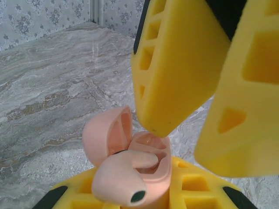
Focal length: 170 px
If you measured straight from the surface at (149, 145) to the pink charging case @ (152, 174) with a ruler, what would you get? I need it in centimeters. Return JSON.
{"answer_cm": 3}
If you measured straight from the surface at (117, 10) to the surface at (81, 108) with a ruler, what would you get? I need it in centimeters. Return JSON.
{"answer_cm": 52}
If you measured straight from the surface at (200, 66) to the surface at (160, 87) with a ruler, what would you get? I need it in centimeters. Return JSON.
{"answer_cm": 2}
